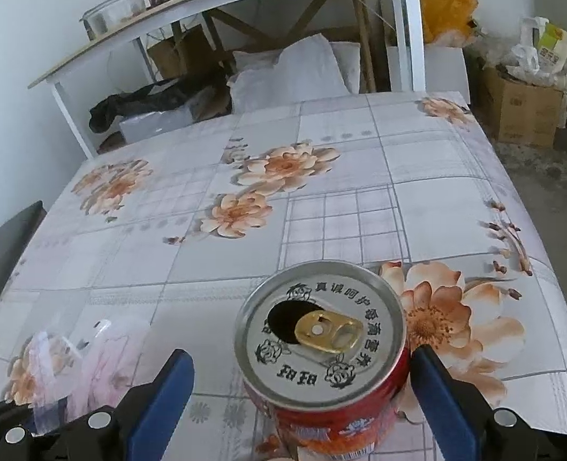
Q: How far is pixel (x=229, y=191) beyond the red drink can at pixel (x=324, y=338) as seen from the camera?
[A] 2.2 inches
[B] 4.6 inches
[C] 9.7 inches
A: [C] 9.7 inches
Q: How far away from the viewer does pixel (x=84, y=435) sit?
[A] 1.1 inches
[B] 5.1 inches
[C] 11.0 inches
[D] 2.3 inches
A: [D] 2.3 inches
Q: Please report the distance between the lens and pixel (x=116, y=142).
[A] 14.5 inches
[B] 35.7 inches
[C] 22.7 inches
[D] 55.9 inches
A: [D] 55.9 inches
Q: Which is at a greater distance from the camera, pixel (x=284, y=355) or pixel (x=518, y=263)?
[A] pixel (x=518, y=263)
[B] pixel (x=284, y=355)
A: [A] pixel (x=518, y=263)
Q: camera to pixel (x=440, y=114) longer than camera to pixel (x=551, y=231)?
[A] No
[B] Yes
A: [A] No
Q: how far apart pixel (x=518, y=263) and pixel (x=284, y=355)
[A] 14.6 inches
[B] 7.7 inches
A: [B] 7.7 inches
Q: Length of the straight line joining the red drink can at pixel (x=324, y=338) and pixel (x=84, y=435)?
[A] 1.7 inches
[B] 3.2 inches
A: [B] 3.2 inches
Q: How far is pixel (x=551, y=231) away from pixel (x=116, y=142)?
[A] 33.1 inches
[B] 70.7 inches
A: [B] 70.7 inches
